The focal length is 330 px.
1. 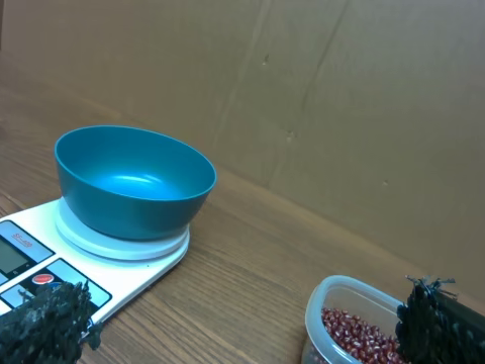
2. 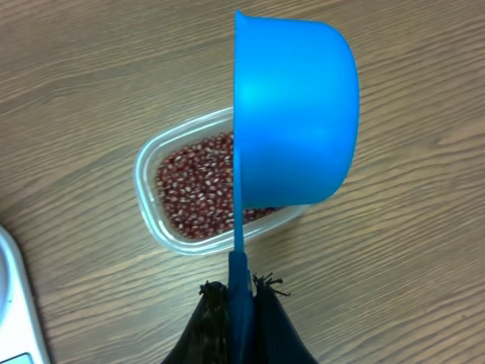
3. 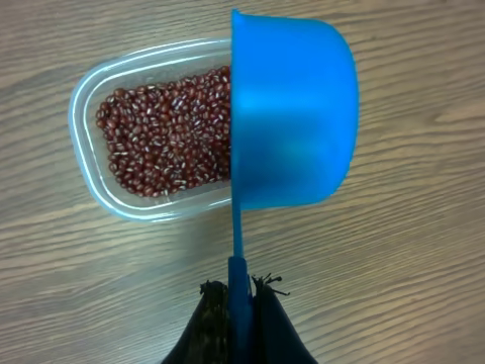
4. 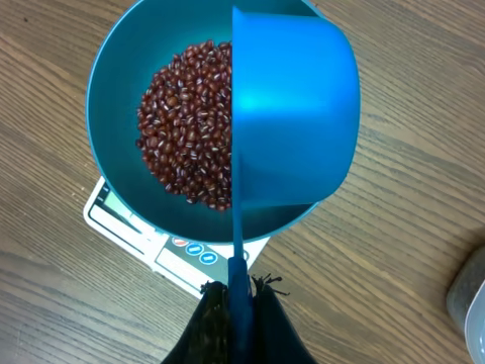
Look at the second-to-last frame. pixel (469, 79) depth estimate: 341 mm
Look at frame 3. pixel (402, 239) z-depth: 346 mm
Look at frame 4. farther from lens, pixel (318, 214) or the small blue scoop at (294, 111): pixel (318, 214)
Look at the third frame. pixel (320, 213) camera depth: 330 mm
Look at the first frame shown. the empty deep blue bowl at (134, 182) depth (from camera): 419 mm
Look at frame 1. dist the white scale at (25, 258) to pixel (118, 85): 547 mm
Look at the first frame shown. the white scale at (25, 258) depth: 294 mm
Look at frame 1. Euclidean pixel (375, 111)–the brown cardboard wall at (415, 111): 61 mm
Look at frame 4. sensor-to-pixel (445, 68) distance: 288 mm
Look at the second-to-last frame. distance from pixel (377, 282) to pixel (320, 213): 101 mm
